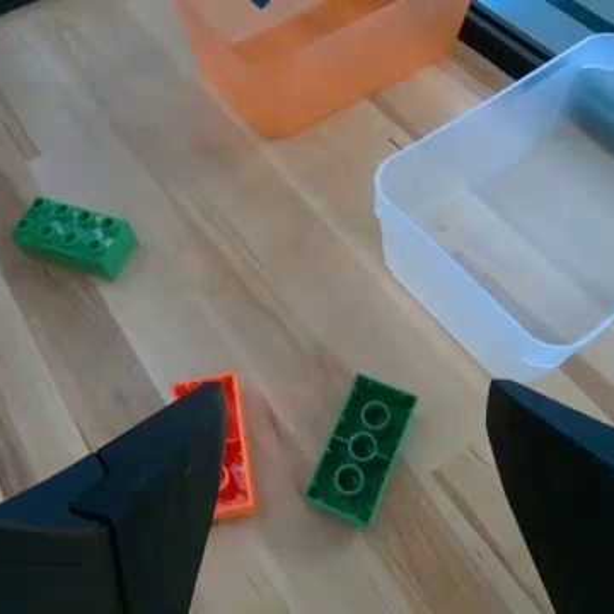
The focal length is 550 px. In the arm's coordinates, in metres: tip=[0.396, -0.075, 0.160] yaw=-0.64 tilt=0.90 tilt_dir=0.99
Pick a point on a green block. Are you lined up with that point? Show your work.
Green block: at (352, 478)
Where the gripper would land if lowered straight down: (358, 538)
Gap right in the image ≈ -0.002 m
Gap up in the image ≈ 0.022 m
Image right, in the arm's axes = (cos(yaw), sin(yaw)) = (cos(-0.64), sin(-0.64)) = (0.802, -0.597)
Image up, in the arm's axes = (-sin(yaw), cos(yaw)) = (0.597, 0.802)
Move = gap right × image right + gap up × image up = -0.002 × (0.802, -0.597) + 0.022 × (0.597, 0.802) = (0.012, 0.019) m
New position = tip + move = (0.396, -0.075) + (0.012, 0.019) = (0.408, -0.056) m
Length of the move = √(0.012² + 0.019²) = 0.022 m
Lined up (within 0.02 m)? 0.022 ≥ 0.02, so no
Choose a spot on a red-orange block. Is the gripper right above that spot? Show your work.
Red-orange block: at (234, 492)
Where the gripper would land if lowered straight down: (358, 538)
Gap right in the image ≈ -0.055 m
Gap up in the image ≈ 0.017 m
Image right, in the arm's axes = (cos(yaw), sin(yaw)) = (cos(-0.64), sin(-0.64)) = (0.802, -0.597)
Image up, in the arm's axes = (-sin(yaw), cos(yaw)) = (0.597, 0.802)
Move = gap right × image right + gap up × image up = -0.055 × (0.802, -0.597) + 0.017 × (0.597, 0.802) = (-0.034, 0.046) m
New position = tip + move = (0.396, -0.075) + (-0.034, 0.046) = (0.362, -0.029) m
Length of the move = √((-0.034)² + 0.046²) = 0.057 m
Lined up (within 0.02 m)? 0.057 ≥ 0.02, so no
